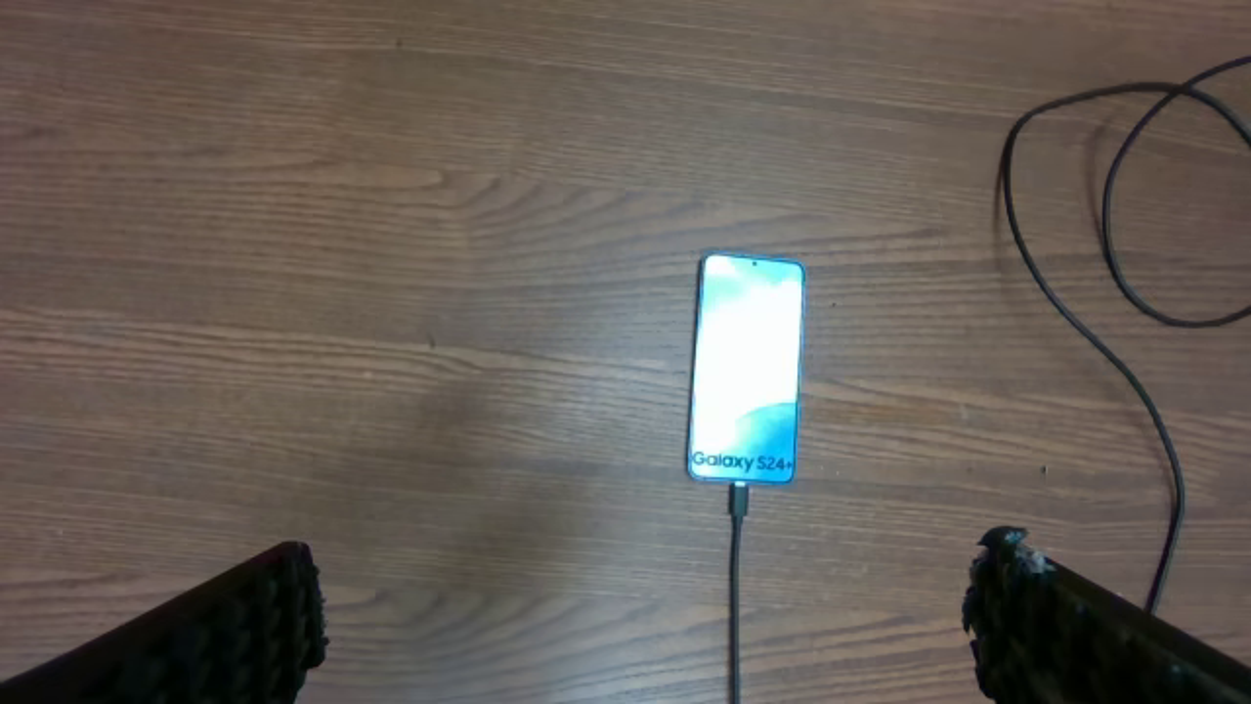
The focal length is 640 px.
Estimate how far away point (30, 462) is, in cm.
40.1
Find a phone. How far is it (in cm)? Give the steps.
Position in the image: (749, 319)
Edge pixels: (740, 482), (754, 257)
Size in pixels = √((754 - 740)² + (482 - 257)²) = 225 px
True size ≈ 15.7 cm
Distance from the camera = focal length · true size / size in pixels = 640 · 15.7 / 225 = 44.7 cm
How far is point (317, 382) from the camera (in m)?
0.422
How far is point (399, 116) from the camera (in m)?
0.446
